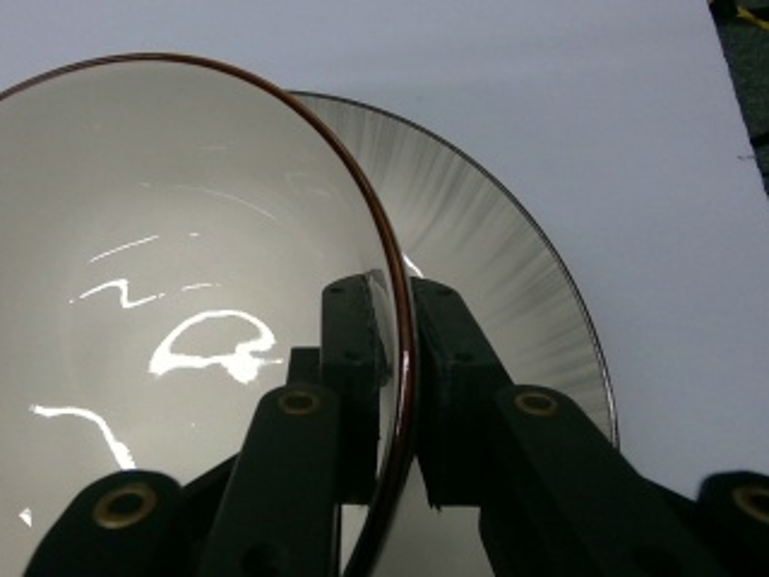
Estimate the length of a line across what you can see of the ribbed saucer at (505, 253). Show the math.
Real span ≈ 10.2 cm
Edge pixels: (324, 94), (611, 388)
Span in the image = √((611 - 324)² + (388 - 94)²) = 411 px
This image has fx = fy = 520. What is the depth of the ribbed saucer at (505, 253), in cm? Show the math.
Depth = focal length · real span / span in the image = 520 · 10.2 / 411 = 12.9 cm
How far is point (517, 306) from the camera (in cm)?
12.8
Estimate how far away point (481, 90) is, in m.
0.172
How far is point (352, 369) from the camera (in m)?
0.072
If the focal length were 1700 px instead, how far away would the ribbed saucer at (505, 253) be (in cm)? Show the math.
Depth = focal length · real span / span in the image = 1700 · 10.2 / 411 = 42.2 cm
